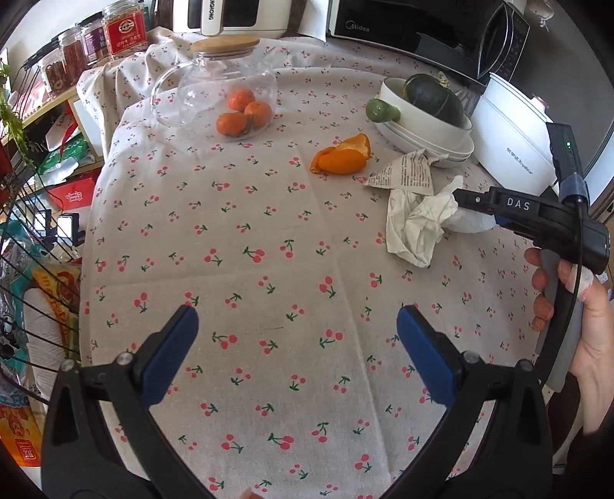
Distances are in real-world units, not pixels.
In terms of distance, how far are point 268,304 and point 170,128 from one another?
0.28 meters

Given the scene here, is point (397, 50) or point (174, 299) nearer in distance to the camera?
point (174, 299)

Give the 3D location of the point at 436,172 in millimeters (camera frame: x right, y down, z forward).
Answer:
(195, -96, 279)

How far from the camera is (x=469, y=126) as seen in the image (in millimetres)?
247

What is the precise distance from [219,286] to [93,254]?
14.4cm

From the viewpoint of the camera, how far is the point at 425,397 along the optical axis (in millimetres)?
140

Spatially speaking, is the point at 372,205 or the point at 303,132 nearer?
the point at 372,205

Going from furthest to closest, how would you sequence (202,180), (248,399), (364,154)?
(364,154) → (202,180) → (248,399)

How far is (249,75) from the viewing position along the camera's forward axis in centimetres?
22.5

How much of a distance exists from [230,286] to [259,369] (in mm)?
67

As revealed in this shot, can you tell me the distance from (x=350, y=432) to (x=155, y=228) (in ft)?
0.78

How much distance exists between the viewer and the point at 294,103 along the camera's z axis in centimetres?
33.0

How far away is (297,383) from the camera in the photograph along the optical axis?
14.4 centimetres

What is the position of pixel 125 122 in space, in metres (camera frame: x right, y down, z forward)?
(-0.285, -0.199, 0.278)

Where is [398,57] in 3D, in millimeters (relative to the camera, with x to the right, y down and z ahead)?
(192, -348, 312)

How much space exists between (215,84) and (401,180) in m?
0.23

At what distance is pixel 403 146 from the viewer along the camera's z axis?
0.885ft

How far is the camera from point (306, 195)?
0.764 feet

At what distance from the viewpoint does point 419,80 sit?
23.9 centimetres

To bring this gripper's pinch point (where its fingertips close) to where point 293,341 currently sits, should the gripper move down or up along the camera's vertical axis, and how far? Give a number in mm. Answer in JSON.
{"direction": "down", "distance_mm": 38}

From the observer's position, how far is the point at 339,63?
1.063 feet

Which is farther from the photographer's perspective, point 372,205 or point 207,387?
point 372,205

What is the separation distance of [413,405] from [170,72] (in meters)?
0.39

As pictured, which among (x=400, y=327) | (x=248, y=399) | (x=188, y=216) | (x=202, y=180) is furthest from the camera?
(x=202, y=180)

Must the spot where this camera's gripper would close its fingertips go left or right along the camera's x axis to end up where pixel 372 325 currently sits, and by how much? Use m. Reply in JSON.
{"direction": "right", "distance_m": 0.060}

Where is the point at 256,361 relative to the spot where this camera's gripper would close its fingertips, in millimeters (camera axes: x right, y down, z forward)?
(-28, 50, 19)

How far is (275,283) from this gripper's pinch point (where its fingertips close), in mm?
53
